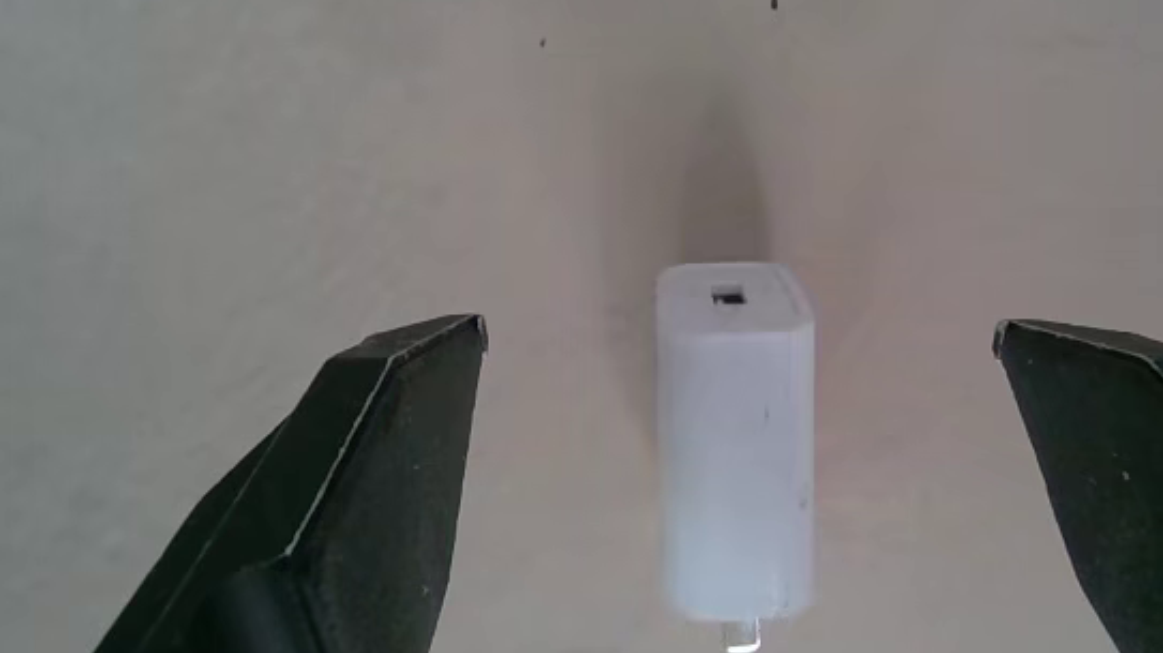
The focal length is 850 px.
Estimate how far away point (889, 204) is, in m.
0.14
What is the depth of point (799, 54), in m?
0.14
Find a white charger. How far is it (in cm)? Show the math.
Position in the image: (735, 322)
Edges: (660, 459), (812, 459)
Span in the image = 812 - 660 = 152 px
Real span: about 2.3 cm
Depth = focal length * real span / span in the image = 850 * 2.3 / 152 = 12.9 cm
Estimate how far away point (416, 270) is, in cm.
14.2
